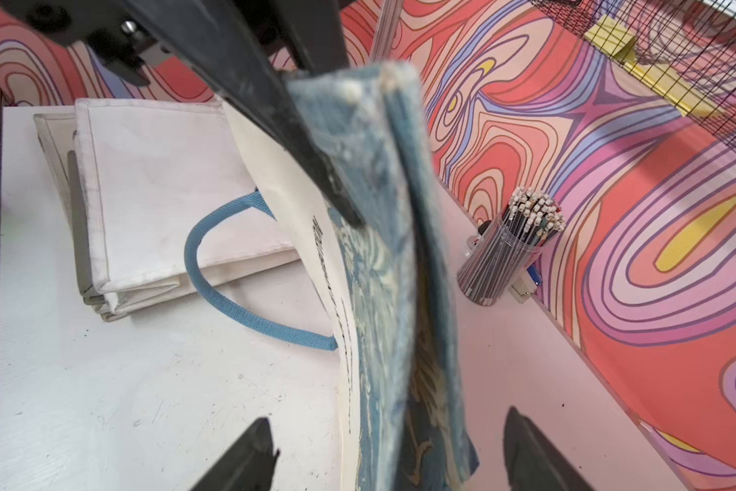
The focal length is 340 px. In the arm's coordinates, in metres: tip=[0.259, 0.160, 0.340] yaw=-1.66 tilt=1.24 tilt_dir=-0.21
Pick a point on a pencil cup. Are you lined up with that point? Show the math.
Pencil cup: at (502, 255)
Spot straight below the gripper: (397, 436)
Gap right in the image ~ 0.243 m
Gap up in the image ~ 0.311 m
Image right, in the arm's axes = (cos(yaw), sin(yaw)) = (cos(-1.66), sin(-1.66)) = (-0.089, -0.996)
Image up, in the arm's axes = (-sin(yaw), cos(yaw)) = (0.996, -0.089)
Move = gap right * image right + gap up * image up = 0.243 * (-0.089, -0.996) + 0.311 * (0.996, -0.089) = (0.288, -0.270) m
Target = tip + move = (0.259, 0.160) + (0.288, -0.270) = (0.547, -0.110) m
Distance to move = sqrt(0.288**2 + (-0.270)**2) = 0.395 m
Lined up (within 0.02 m)? 0.395 >= 0.02, so no
